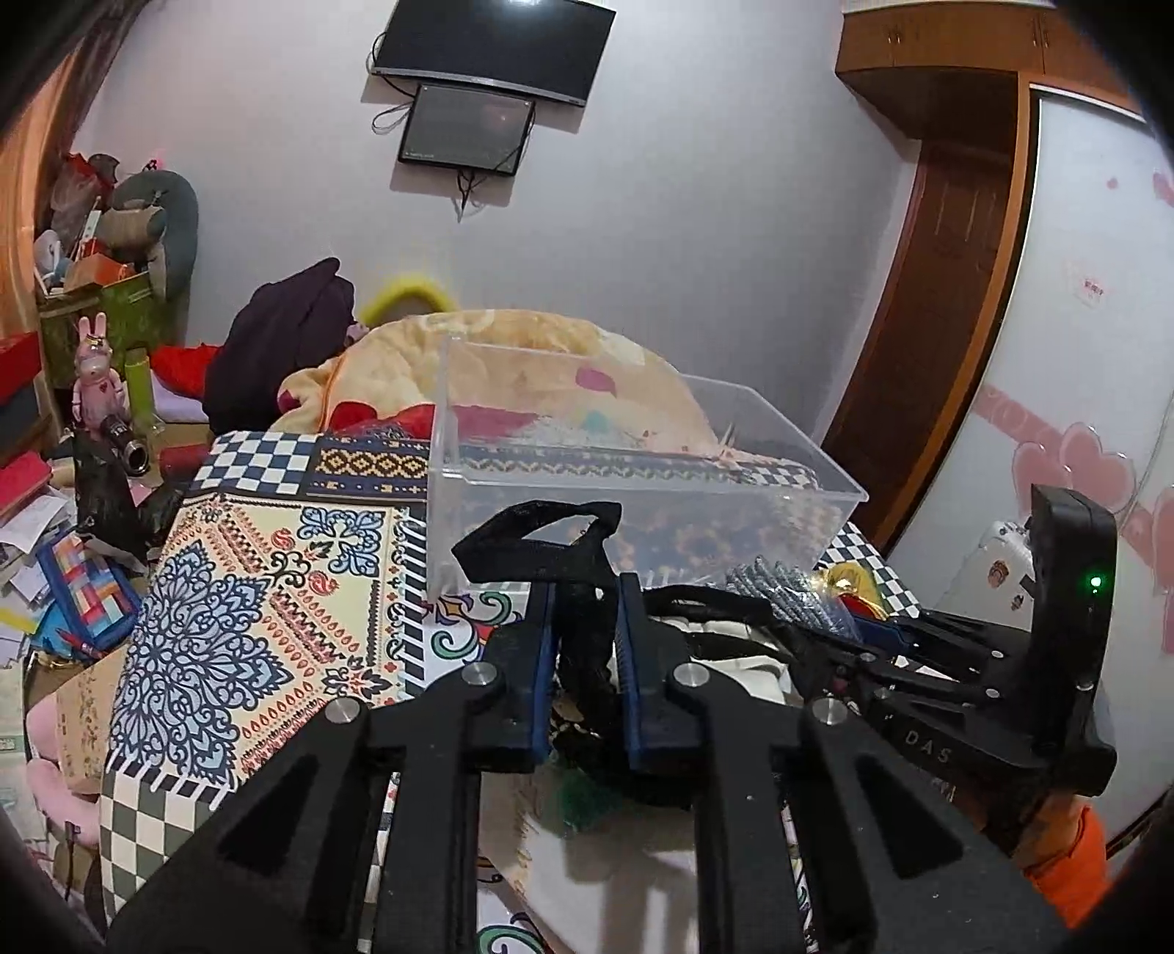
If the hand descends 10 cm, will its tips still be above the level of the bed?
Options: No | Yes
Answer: No
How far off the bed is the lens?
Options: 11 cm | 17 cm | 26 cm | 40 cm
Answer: 17 cm
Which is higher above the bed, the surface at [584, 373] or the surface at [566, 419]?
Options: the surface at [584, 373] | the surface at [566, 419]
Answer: the surface at [584, 373]
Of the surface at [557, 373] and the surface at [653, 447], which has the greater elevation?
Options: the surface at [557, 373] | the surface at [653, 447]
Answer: the surface at [557, 373]
